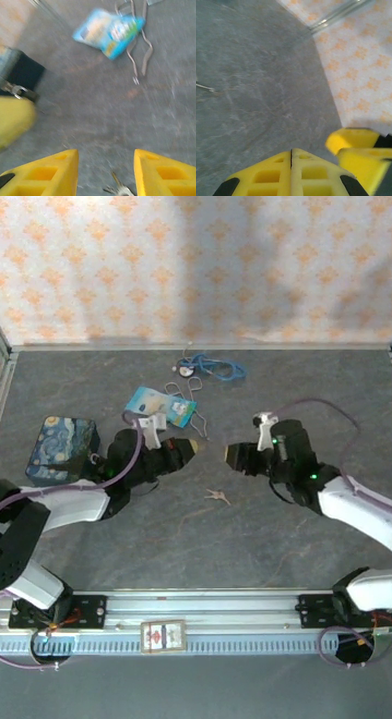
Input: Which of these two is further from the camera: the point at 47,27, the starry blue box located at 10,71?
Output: point at 47,27
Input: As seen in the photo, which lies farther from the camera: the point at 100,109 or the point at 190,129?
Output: point at 100,109
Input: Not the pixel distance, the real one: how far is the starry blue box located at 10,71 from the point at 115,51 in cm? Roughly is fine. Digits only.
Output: 24
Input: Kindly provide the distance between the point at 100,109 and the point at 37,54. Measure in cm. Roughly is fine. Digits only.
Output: 31
